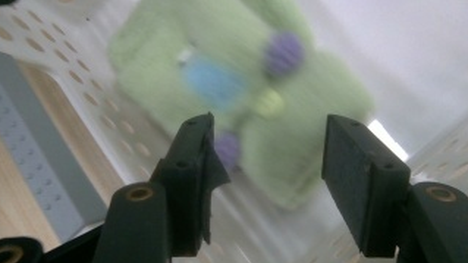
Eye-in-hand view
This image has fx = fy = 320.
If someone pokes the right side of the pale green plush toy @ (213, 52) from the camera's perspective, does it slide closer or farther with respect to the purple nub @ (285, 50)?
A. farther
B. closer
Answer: A
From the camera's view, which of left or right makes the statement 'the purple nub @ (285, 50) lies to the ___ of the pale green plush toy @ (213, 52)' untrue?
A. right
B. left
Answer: B
